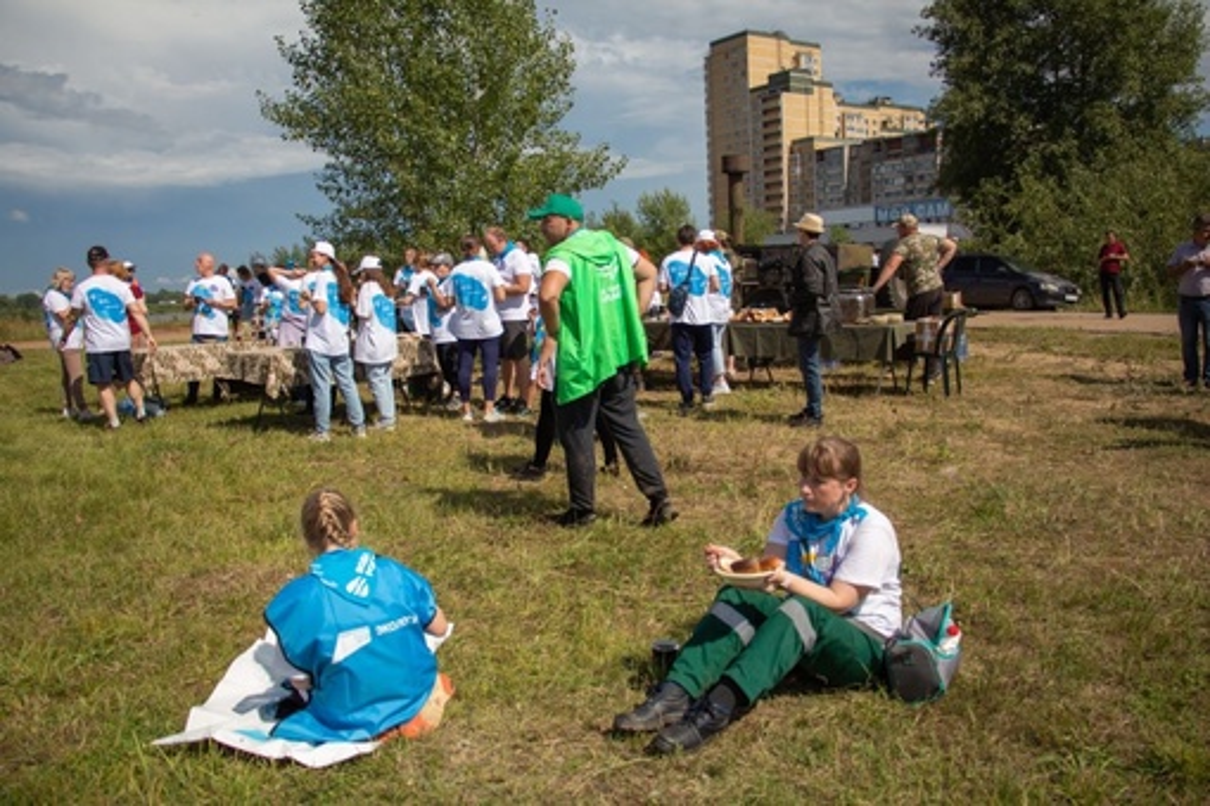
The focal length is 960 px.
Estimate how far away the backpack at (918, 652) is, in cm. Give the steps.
Edges: (926, 608), (925, 701)
Actual size ≈ 33.7 cm
Size in the image = √((926 - 925)² + (701 - 608)²) = 93 px
Distance from the camera = focal length × actual size / size in the image = 960 × 33.7 / 93 = 347.9 cm
